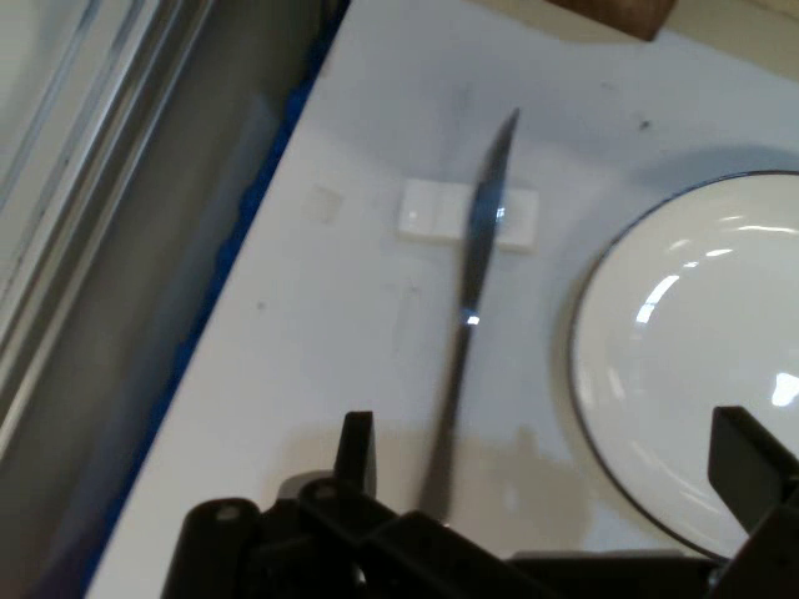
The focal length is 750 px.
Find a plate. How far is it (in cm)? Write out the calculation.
Location: (699, 363)
Endpoints: (684, 192), (684, 542)
Size in pixels = 542 - 192 = 350 px
Physical size ~ 16.4 cm
Depth = focal length * physical size / size in pixels = 750 * 16.4 / 350 = 35.1 cm
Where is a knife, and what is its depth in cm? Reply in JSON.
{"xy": [475, 300], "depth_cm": 40.7}
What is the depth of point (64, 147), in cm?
47.9
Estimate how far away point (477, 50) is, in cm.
43.3
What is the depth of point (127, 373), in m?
0.64
